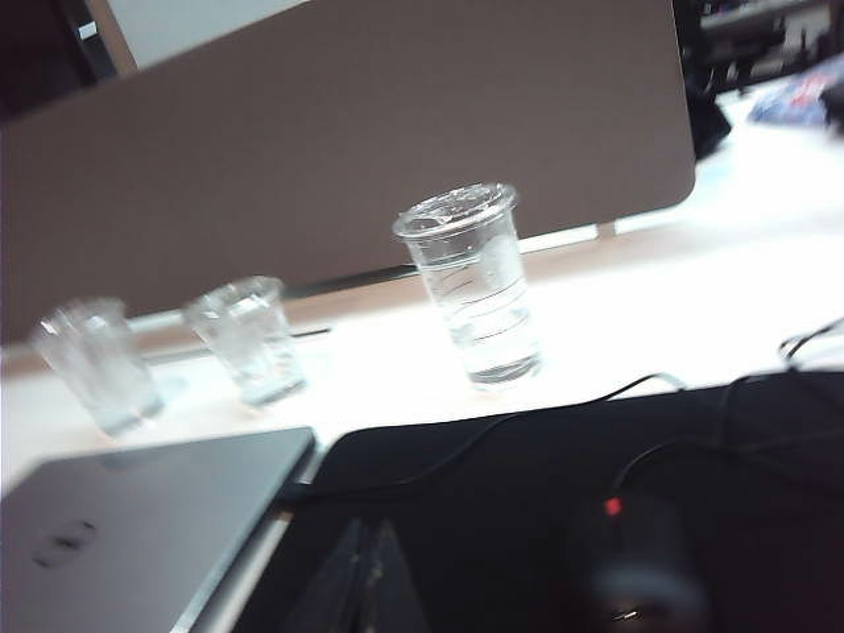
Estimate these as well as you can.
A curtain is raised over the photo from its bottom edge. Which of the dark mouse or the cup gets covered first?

the dark mouse

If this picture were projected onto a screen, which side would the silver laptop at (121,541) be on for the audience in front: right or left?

left

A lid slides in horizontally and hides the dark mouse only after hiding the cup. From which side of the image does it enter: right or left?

left

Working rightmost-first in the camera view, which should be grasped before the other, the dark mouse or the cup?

the dark mouse

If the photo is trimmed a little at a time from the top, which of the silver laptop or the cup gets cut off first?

the cup

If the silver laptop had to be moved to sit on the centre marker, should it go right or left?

right

